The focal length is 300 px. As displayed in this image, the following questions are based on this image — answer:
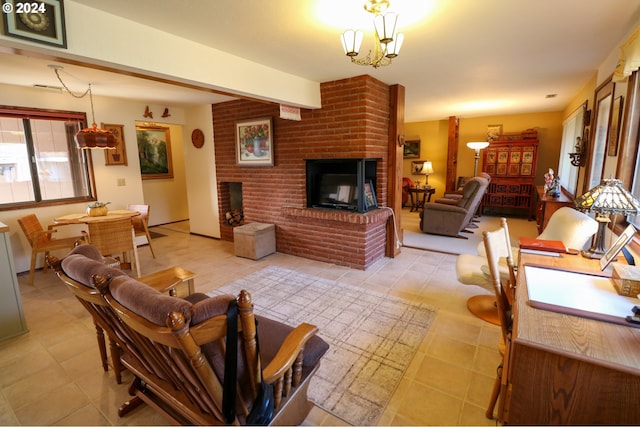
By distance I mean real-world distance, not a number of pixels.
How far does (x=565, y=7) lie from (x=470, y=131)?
5.45 meters

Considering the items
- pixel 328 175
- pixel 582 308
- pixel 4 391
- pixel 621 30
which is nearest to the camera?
pixel 582 308

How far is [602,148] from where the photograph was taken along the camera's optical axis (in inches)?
125

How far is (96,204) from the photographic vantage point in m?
3.71

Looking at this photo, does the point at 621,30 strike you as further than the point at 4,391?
Yes

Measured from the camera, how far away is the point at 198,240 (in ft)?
17.2

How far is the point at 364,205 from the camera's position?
363 cm

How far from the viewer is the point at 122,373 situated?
1942 millimetres

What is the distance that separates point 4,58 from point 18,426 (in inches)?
116

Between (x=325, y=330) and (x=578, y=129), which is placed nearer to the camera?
(x=325, y=330)

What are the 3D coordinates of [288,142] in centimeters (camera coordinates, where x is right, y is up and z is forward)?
(-43, 97, 408)

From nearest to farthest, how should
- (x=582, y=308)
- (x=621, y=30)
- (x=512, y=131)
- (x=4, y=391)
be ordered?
(x=582, y=308)
(x=4, y=391)
(x=621, y=30)
(x=512, y=131)

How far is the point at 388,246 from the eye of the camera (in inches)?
161

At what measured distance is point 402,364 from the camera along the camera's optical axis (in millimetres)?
1980

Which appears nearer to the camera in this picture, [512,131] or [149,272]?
[149,272]

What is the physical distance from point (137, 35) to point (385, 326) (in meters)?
2.81

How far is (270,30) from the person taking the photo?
2170mm

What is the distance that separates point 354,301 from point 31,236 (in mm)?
3709

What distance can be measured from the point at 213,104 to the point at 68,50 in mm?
3215

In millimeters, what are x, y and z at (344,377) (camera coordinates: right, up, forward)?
(154, -1030, 1871)

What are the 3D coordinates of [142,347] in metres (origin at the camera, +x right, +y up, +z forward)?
(-0.72, -0.54, 1.21)

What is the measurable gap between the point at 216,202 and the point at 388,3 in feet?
14.0

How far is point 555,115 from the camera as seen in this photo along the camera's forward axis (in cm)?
612
